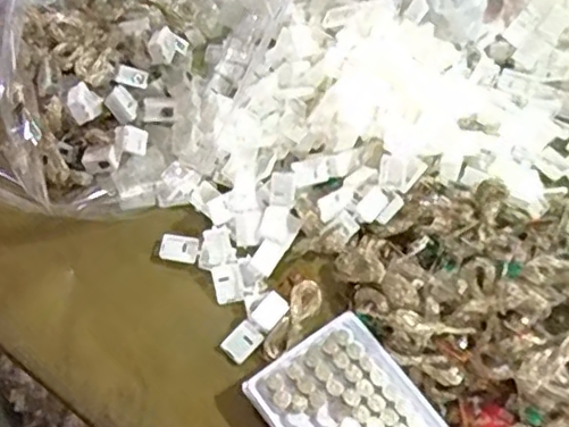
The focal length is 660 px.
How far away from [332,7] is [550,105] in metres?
0.213

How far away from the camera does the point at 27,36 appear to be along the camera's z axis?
461mm

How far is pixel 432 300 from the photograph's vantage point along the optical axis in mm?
477

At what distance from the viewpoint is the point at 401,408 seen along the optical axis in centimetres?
44.7

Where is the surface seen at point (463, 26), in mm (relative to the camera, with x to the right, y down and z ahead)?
(146, -156, 574)

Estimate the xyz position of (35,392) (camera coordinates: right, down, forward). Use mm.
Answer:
(-345, 248, 885)

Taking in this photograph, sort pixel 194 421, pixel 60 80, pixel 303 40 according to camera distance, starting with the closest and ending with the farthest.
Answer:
1. pixel 194 421
2. pixel 60 80
3. pixel 303 40

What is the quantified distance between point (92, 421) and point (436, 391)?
23.4 cm

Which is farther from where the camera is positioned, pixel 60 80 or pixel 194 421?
pixel 60 80

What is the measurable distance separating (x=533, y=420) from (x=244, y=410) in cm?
18.5

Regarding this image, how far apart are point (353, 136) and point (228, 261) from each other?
0.133m

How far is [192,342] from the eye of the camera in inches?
18.05

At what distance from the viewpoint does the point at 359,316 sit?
478 millimetres

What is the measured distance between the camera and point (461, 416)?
464 mm

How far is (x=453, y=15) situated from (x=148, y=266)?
32.3 centimetres

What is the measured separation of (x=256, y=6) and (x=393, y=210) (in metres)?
0.215

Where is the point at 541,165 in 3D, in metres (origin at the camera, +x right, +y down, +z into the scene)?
(0.210, -0.041, 0.587)

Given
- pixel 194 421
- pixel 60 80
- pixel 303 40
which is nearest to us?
pixel 194 421

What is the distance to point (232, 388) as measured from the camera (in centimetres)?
45.3

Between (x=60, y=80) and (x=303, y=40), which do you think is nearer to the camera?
(x=60, y=80)

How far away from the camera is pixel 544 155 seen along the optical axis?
0.591m

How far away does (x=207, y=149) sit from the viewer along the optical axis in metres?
0.508
